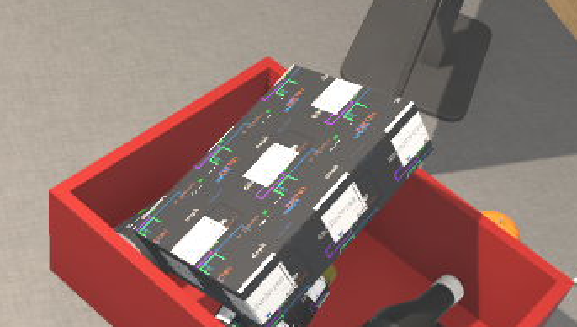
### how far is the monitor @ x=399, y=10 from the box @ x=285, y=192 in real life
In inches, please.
24 in.

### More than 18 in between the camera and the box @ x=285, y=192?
Yep.

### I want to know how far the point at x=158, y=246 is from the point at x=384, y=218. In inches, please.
12 in.

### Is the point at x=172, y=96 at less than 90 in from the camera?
Yep.

